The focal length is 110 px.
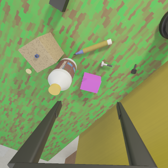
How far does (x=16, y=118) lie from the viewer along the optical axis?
0.64m

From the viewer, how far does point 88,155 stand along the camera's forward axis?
877 mm

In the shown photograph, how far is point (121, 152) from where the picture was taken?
63.4 centimetres

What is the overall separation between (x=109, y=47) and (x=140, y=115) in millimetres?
480

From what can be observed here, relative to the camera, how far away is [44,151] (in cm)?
80.2

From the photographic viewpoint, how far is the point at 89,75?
1.445ft

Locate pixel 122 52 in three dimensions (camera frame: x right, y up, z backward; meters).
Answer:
(0.138, 0.114, -0.398)

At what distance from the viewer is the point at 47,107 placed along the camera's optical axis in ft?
1.90

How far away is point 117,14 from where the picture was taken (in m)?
0.34

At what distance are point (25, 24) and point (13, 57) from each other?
5.32 inches

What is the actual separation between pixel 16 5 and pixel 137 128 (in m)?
0.75

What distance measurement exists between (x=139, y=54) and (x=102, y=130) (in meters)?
0.70

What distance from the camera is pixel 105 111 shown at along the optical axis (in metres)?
0.56

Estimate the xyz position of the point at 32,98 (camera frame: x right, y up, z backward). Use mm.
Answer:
(-237, -67, -558)

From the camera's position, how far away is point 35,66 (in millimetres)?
358

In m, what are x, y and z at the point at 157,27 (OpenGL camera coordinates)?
(0.236, 0.180, -0.344)

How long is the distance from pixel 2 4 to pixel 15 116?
1.646ft
